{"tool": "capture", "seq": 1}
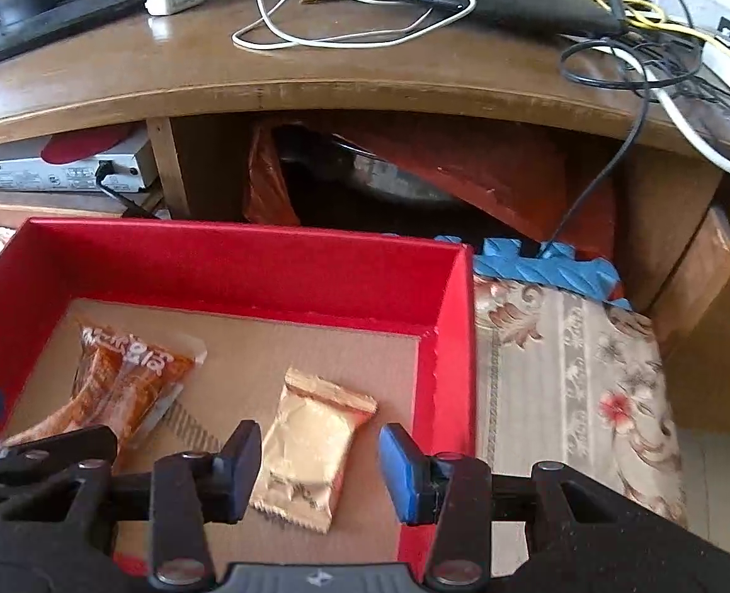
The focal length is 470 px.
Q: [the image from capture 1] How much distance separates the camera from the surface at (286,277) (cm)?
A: roughly 26.2 centimeters
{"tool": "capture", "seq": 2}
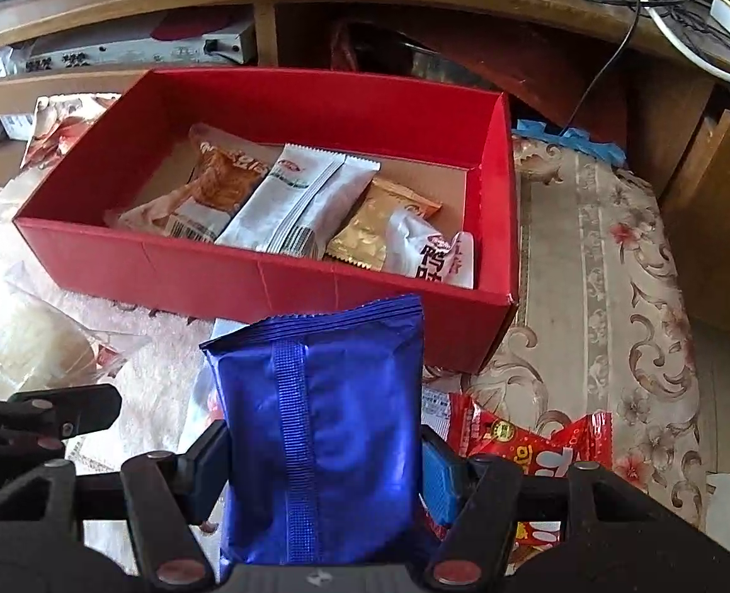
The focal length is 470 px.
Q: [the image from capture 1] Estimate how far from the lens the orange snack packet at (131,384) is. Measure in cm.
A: roughly 22.7 centimeters
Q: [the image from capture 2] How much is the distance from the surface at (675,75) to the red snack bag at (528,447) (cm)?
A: roughly 42.6 centimeters
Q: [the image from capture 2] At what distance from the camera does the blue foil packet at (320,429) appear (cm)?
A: roughly 12.8 centimeters
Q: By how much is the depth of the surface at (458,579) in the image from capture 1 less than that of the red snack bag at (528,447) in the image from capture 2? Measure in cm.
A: 14.1 centimeters
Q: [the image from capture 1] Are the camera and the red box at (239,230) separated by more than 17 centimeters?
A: yes
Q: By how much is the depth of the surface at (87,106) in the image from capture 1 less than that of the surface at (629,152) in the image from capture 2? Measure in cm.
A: 24.2 centimeters
